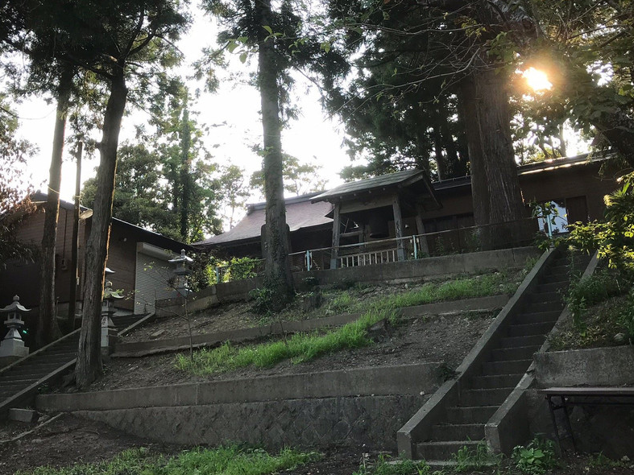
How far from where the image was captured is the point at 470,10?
8767mm

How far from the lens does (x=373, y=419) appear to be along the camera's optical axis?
353 inches

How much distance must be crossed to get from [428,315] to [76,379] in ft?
28.3

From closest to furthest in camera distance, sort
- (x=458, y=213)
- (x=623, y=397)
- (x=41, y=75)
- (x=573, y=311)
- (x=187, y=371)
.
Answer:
(x=623, y=397)
(x=573, y=311)
(x=187, y=371)
(x=41, y=75)
(x=458, y=213)

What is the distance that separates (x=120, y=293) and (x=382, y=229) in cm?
1005

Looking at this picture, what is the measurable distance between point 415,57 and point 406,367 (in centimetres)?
1084

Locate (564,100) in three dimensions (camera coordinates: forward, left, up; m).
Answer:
(5.73, -2.27, 1.27)

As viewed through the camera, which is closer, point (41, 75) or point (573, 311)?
point (573, 311)

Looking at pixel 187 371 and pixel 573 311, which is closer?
pixel 573 311

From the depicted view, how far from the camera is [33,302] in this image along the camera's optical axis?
77.6 ft

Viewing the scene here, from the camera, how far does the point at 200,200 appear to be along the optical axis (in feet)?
126

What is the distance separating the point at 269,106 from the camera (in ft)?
53.9

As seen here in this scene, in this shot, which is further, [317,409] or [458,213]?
[458,213]

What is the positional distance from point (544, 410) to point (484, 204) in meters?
11.3

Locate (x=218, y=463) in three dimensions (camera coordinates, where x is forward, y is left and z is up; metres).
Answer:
(8.50, 1.34, -3.07)

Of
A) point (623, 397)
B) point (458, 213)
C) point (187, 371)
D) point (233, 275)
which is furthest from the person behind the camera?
point (458, 213)

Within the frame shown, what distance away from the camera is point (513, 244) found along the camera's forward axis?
15.7 meters

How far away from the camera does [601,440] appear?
7.01 metres

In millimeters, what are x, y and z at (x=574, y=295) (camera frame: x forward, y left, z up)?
(9098, -3704, -821)

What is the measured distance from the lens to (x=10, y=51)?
48.4 feet

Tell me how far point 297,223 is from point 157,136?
7.53 metres

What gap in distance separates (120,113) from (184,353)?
612 cm

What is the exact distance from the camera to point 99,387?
14.1 m
